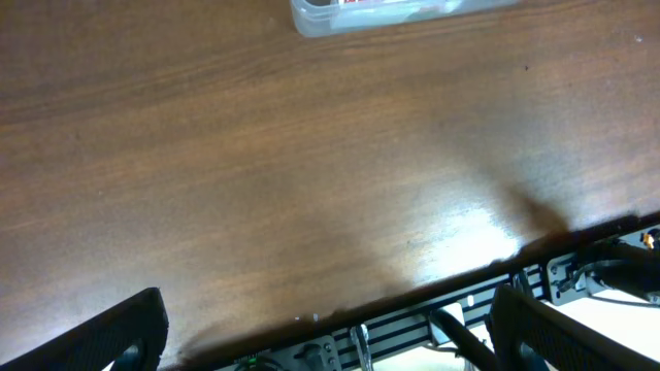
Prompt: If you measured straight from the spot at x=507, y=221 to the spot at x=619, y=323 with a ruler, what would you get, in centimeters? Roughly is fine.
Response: approx 26 cm

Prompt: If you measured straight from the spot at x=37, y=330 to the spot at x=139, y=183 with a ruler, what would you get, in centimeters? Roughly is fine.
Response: approx 20 cm

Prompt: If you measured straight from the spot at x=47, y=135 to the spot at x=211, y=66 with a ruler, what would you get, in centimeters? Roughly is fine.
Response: approx 19 cm

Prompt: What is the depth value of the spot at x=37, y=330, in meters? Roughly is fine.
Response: Close to 0.38 m.

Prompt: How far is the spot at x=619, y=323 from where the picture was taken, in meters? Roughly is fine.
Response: 0.51 m, roughly.

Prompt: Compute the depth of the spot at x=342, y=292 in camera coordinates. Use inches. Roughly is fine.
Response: About 17 in from the camera.

